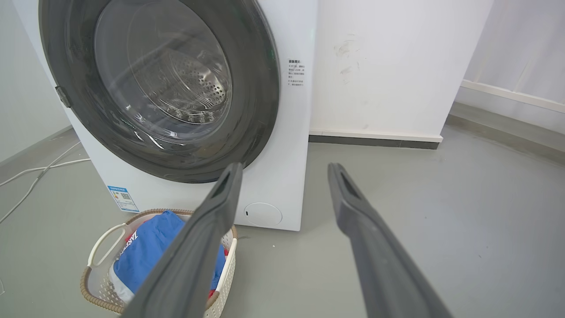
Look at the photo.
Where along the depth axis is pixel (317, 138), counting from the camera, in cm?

Estimated at 115.0 cm.

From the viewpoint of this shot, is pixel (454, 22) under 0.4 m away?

no

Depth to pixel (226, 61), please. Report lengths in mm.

Its depth is about 390 mm.

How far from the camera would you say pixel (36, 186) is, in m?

Estimated at 0.872 m.

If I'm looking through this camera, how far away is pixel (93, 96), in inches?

Roughly 18.7 in from the viewpoint.

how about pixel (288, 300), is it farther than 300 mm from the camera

yes

